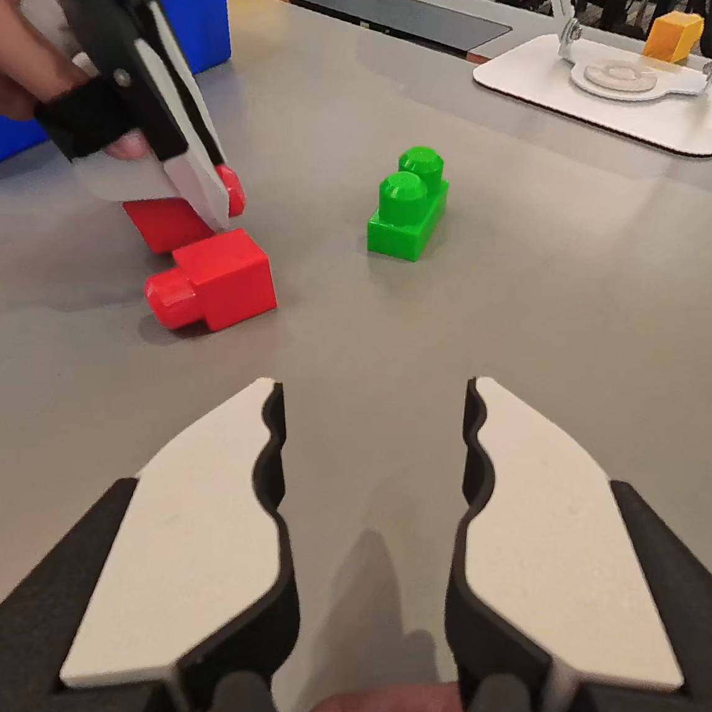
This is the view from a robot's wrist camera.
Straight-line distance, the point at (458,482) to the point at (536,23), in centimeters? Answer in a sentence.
Measured point to point, the point at (458,482) and the point at (536,23) are 60.1 cm apart.
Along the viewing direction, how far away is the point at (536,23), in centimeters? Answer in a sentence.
The estimated depth of the point at (536,23) from the camera is 60.3 cm.
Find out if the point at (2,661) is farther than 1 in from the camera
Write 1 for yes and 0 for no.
1
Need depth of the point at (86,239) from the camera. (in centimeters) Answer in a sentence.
The point at (86,239) is at a depth of 32.0 cm.
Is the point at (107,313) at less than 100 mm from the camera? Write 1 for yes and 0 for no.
0
